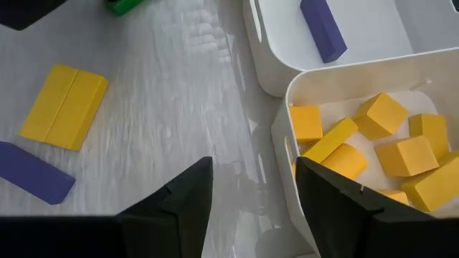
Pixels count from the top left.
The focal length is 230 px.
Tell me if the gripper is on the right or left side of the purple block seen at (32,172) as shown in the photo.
right

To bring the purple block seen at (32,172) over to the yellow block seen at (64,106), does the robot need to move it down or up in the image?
up

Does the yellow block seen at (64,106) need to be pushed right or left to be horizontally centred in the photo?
right

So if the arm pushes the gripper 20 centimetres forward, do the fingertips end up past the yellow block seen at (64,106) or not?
yes

